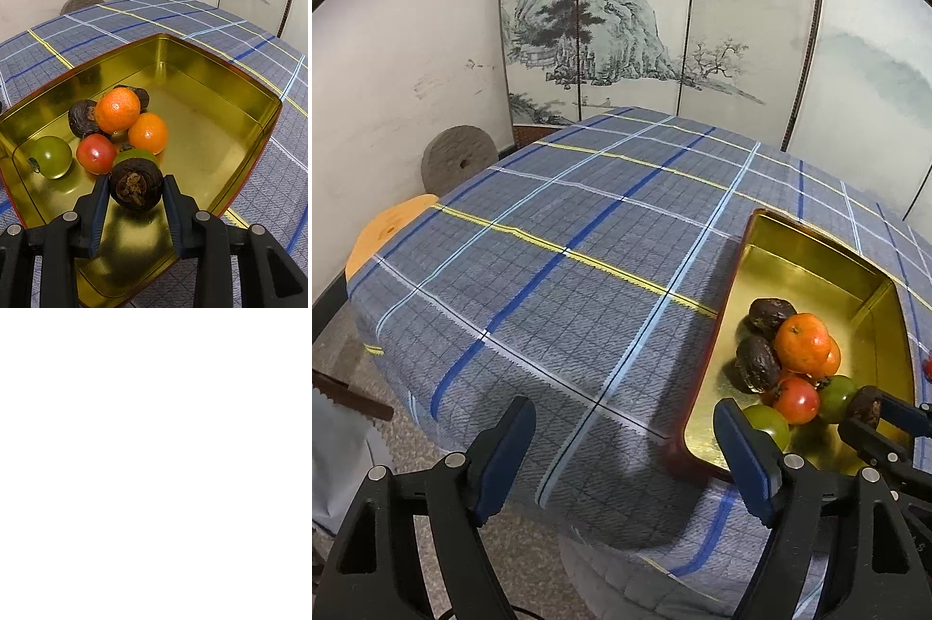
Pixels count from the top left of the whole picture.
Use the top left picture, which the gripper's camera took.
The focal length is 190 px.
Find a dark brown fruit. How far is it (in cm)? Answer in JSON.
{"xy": [135, 184], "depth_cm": 10.6}
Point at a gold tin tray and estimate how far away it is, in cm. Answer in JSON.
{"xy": [235, 82], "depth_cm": 19.0}
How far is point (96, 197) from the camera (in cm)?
9.2
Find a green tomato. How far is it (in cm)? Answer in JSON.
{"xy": [51, 156], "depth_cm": 14.0}
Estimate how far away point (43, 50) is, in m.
0.31
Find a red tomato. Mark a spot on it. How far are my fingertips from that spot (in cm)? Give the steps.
Where the fingertips would meet: at (136, 183), depth ≈ 12.9 cm
Red tomato: at (95, 154), depth ≈ 14.6 cm
Ahead = object depth - fingertip depth = 14.6 - 12.9 = 1.7 cm
Right of the fingertips ≈ -3.2 cm
Down from the fingertips ≈ -1.9 cm
Total distance = sqrt(ahead^2 + right^2 + down^2) = sqrt(1.7^2 + (-3.2)^2 + (-1.9)^2) = 4.1 cm
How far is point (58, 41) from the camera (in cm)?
32.8
